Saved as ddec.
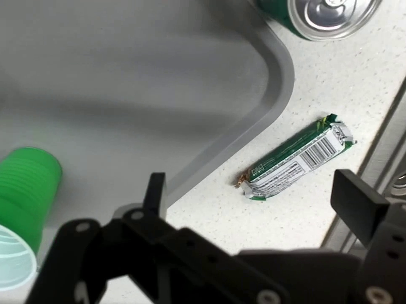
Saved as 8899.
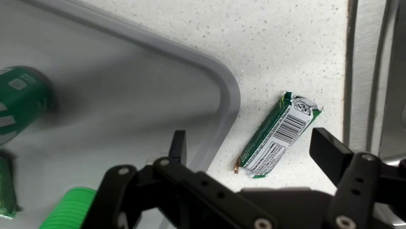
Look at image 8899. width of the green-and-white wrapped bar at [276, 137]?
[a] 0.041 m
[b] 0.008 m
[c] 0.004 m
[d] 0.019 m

a

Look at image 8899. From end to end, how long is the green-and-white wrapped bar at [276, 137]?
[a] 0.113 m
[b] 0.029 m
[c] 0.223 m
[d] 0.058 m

a

